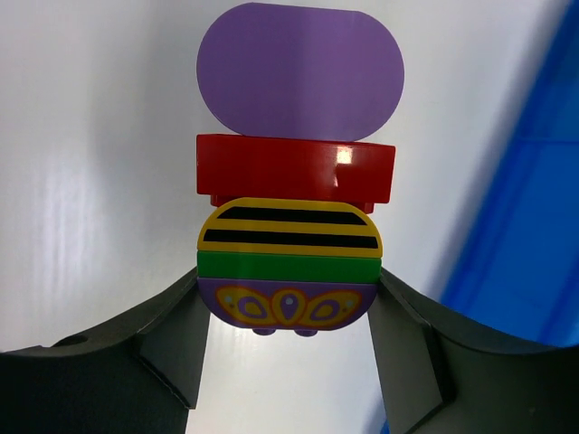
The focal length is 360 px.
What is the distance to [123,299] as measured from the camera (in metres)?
0.190

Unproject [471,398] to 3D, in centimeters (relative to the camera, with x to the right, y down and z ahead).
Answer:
(3.1, 3.1, 6.2)

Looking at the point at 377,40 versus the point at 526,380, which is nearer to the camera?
the point at 526,380

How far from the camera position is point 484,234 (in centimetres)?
20.9

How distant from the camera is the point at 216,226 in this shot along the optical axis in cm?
11.7

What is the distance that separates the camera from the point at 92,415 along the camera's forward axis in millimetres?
59

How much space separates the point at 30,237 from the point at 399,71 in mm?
184

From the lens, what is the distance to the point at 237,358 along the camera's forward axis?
0.210 metres

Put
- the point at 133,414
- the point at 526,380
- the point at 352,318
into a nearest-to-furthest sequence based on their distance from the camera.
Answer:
the point at 526,380 < the point at 133,414 < the point at 352,318

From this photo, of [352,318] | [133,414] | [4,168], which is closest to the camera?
[133,414]

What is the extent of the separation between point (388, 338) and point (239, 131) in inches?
3.18

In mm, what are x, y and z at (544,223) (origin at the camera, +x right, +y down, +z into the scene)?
(123, 1, 174)

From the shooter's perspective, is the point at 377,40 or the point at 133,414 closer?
the point at 133,414

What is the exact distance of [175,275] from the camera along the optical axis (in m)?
0.192

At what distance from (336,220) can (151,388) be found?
0.070 m

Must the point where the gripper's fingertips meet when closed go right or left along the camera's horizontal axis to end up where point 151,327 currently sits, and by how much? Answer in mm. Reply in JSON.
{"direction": "left", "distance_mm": 31}

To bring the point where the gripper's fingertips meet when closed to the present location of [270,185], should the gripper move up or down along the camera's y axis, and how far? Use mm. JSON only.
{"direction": "up", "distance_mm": 33}

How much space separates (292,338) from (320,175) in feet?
0.432

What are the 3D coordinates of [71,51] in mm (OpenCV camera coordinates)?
(-102, -77, 159)

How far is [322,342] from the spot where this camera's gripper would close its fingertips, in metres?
0.089

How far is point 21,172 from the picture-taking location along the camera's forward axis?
0.548 feet

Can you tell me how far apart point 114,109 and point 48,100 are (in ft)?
0.093

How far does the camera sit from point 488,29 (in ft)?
0.630

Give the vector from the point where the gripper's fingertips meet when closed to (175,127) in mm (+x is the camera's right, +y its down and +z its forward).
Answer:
(-57, -68, 26)

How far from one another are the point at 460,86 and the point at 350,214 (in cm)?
13.0

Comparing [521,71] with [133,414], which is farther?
[521,71]

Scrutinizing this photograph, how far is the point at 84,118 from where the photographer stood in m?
0.167
